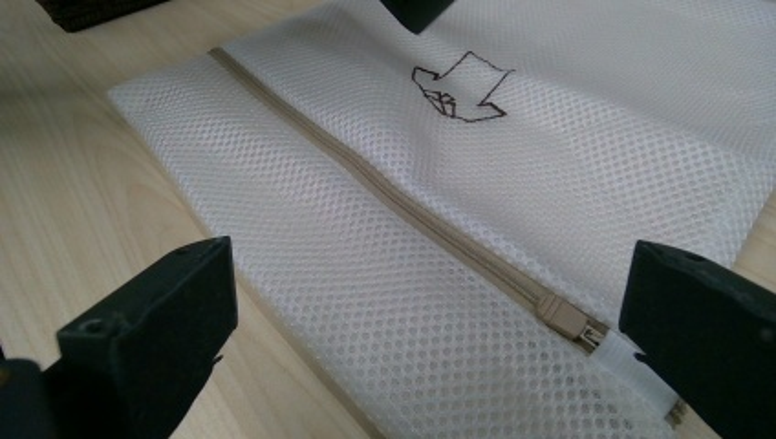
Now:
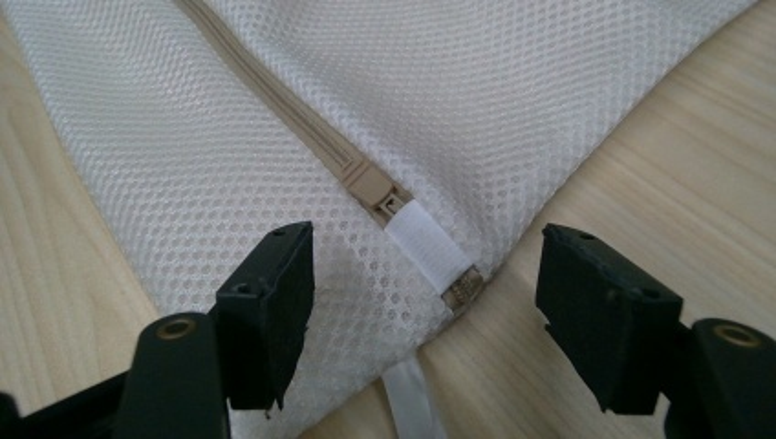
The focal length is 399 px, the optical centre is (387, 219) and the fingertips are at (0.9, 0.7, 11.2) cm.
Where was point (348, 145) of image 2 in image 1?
[529, 277]
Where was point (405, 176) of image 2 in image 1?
[597, 310]
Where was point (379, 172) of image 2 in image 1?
[572, 307]
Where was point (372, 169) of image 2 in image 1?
[565, 304]
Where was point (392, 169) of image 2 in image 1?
[583, 303]
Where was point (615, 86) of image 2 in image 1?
[731, 221]
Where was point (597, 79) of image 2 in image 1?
[713, 215]
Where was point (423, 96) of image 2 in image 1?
[563, 228]
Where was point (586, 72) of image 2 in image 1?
[702, 208]
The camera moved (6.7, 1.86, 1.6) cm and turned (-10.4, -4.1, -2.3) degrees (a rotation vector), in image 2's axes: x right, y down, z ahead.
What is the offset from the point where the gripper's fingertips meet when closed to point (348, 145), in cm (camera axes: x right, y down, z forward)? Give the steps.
In image 1: (529, 277)
Lens distortion: small
Without the rotation = (529, 277) rotated by (10.4, 4.1, 2.3) degrees = (559, 211)
Disparity in x = 559 − 348 = 211 px
Pixels from centre = 559 − 387 = 172 px
Depth = (focal length × move right − pixels from centre × move ahead) ÷ disparity = (399 × 6.7 − 172 × 1.6) ÷ 211 = (2673.3 − 275.2) ÷ 211 = 2398.1 ÷ 211 = 11.4 cm
Right of the camera = (x − centre x) × depth ÷ focal length = (348 − 387) × 11.4 ÷ 399 = -1.1 cm
Down from the camera = (y − centre y) × depth ÷ focal length = (145 − 219) × 11.4 ÷ 399 = -2.1 cm
Offset = (right, down, depth) − fingertips = (-1.1, -2.1, 11.4) − (0.9, 0.7, 11.2) = (-2.0, -2.8, 0.2) cm
Is that point where the fingertips would close? no
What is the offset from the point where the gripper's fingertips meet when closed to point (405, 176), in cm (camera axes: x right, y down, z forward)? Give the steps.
In image 1: (597, 310)
Lens distortion: small
Without the rotation = (597, 310) rotated by (10.4, 4.1, 2.3) degrees = (626, 247)
Disparity in x = 626 − 405 = 221 px
Pixels from centre = 626 − 387 = 239 px
Depth = (focal length × move right − pixels from centre × move ahead) ÷ disparity = (399 × 6.7 − 239 × 1.6) ÷ 221 = (2673.3 − 382.4) ÷ 221 = 2290.9 ÷ 221 = 10.4 cm
Right of the camera = (x − centre x) × depth ÷ focal length = (405 − 387) × 10.4 ÷ 399 = 0.5 cm
Down from the camera = (y − centre y) × depth ÷ focal length = (176 − 219) × 10.4 ÷ 399 = -1.1 cm
Offset = (right, down, depth) − fingertips = (0.5, -1.1, 10.4) − (0.9, 0.7, 11.2) = (-0.4, -1.8, -0.8) cm
Is that point where the fingertips would close? no
